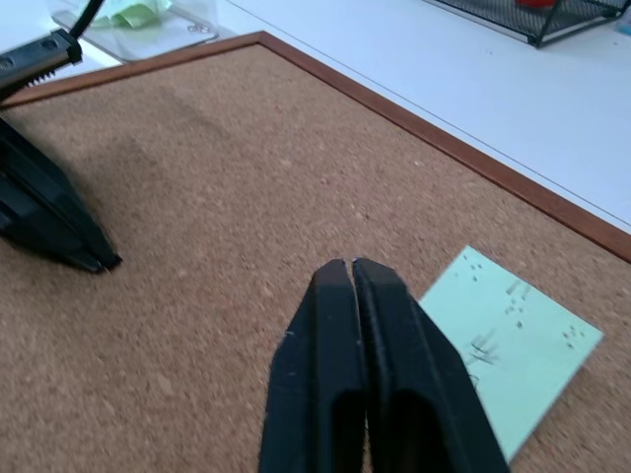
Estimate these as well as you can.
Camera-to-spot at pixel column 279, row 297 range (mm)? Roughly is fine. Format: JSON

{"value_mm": 153}

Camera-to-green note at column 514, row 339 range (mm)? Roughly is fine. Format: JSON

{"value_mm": 132}

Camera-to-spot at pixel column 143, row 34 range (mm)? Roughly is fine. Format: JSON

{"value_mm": 334}

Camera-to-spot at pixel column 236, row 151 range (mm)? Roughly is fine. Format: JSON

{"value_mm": 216}

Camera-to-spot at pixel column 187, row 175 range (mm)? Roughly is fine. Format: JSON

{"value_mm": 199}

